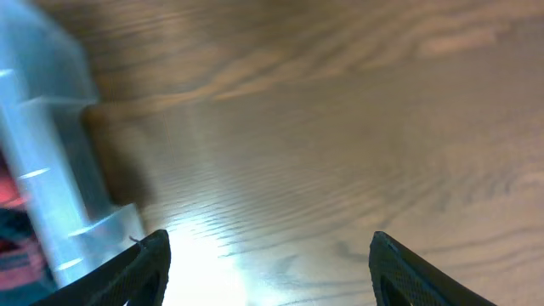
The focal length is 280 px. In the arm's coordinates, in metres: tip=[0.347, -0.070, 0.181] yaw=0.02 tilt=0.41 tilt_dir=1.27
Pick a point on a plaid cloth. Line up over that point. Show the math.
Plaid cloth: pixel (27, 284)
Where the gripper would land: (245, 176)
Error right in the picture ≈ -0.143 m
Error up in the picture ≈ -0.054 m
Picture right, in the arm's axes = (cos(yaw), sin(yaw)) = (cos(0.02), sin(0.02)) = (1.000, 0.020)
Picture up, in the arm's axes = (-sin(yaw), cos(yaw)) = (-0.020, 1.000)
Move = error right * picture right + error up * picture up = -0.143 * (1.000, 0.020) + (-0.054) * (-0.020, 1.000) = (-0.142, -0.057) m
Target = tip + move = (0.347, -0.070) + (-0.142, -0.057) = (0.205, -0.127) m
Length of the move = sqrt((-0.142)^2 + (-0.057)^2) = 0.153 m
Lined up to begin with (within 0.02 m)? 0.153 >= 0.02, so no
